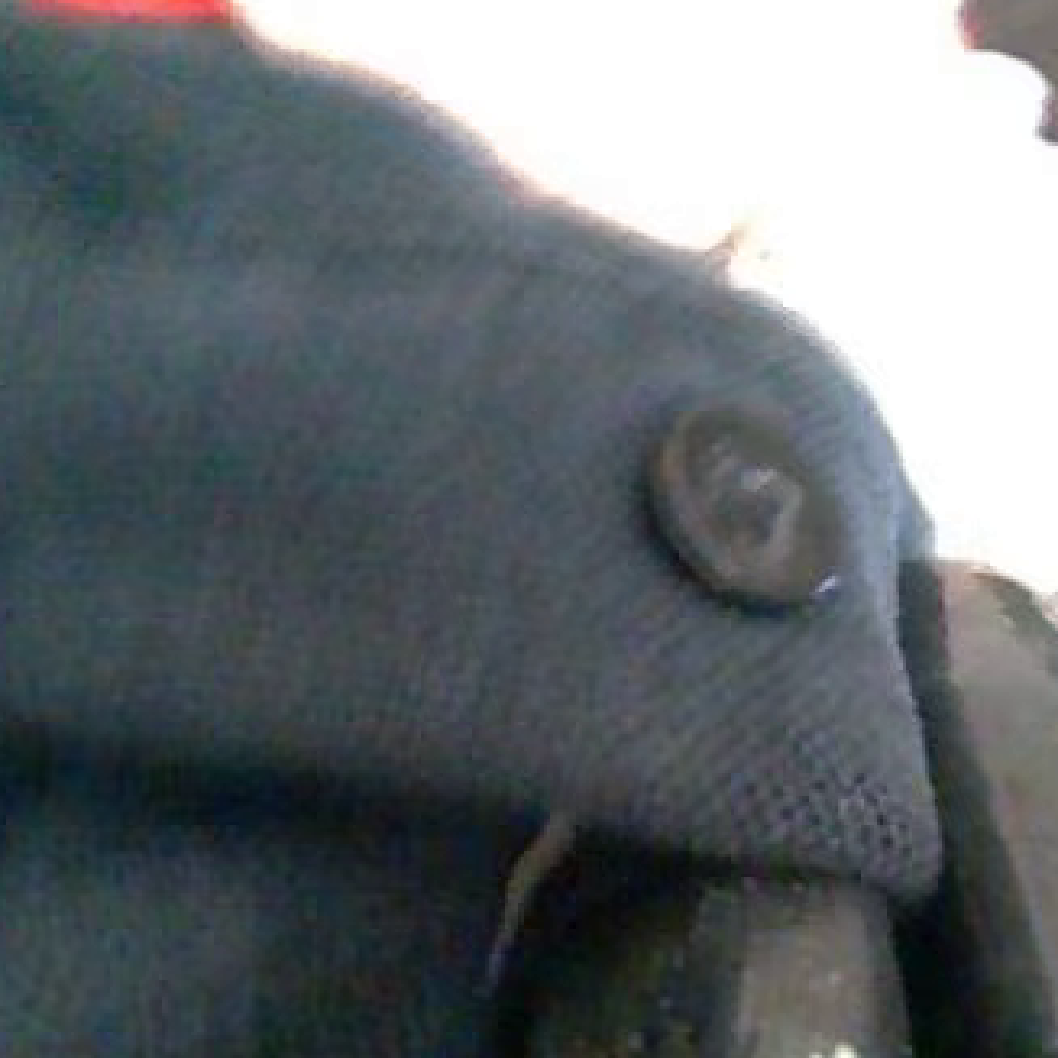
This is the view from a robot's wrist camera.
(1) Tell me how far it is between the round button and the dark blue knitted garment.
[A] 10 inches [B] 1 inch [C] 5 inches [D] 2 inches
Solution: B
